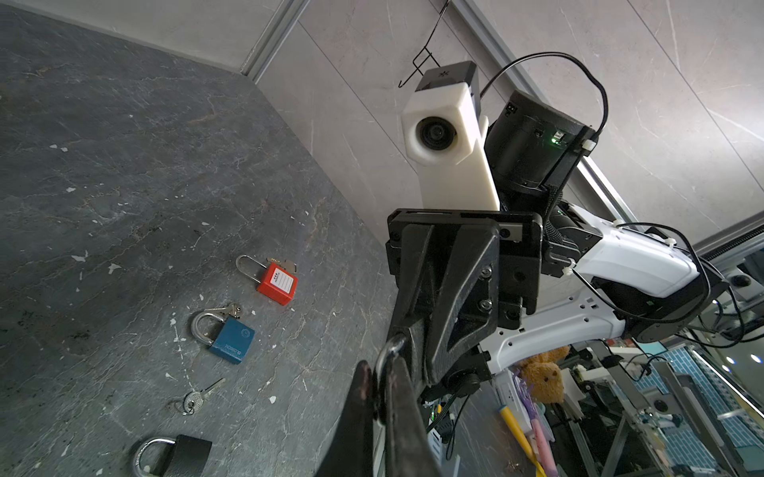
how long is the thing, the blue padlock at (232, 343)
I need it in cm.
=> 6.3 cm
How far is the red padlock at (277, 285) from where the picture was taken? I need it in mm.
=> 366 mm
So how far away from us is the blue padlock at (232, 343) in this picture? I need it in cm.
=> 28.7 cm
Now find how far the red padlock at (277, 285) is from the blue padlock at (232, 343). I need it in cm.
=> 9.2 cm
